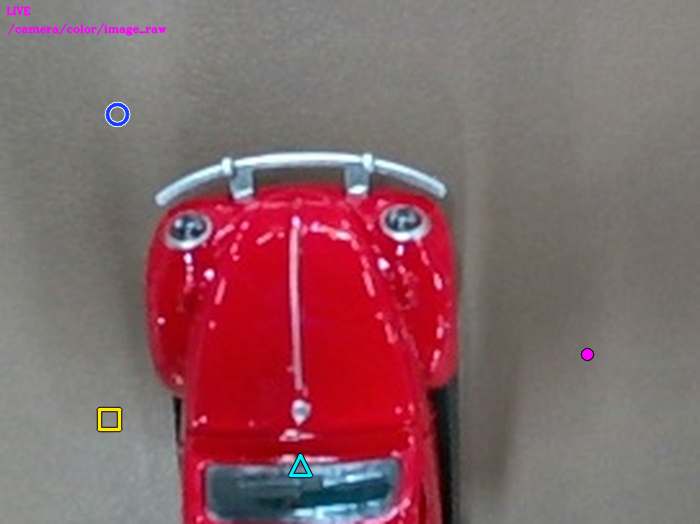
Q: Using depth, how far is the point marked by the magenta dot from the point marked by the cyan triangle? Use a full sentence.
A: The point marked by the magenta dot and the point marked by the cyan triangle are 5.9 cm apart.
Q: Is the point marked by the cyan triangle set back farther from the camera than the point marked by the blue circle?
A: Nope
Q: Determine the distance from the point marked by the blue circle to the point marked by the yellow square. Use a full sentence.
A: The Euclidean distance from the point marked by the blue circle to the point marked by the yellow square measures 5.2 cm.
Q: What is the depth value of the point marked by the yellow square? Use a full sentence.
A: The point marked by the yellow square lies at roughly 17.2 cm from the camera.
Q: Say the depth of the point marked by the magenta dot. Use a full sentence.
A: From the viewpoint of this photo, the point marked by the magenta dot is 16.9 cm away.
